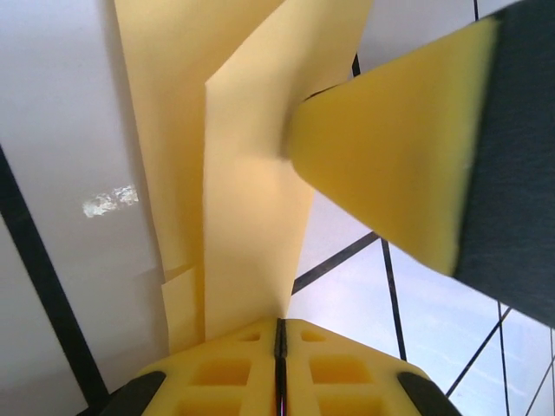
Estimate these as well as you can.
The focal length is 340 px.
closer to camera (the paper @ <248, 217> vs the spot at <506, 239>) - the spot at <506, 239>
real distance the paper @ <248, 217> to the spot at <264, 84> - 2.8 centimetres
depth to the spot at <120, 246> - 7.1 centimetres
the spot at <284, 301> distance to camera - 9.4 centimetres
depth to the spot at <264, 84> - 7.0 centimetres
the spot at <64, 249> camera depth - 6.4 centimetres
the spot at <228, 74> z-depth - 6.5 centimetres
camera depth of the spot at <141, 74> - 6.8 centimetres
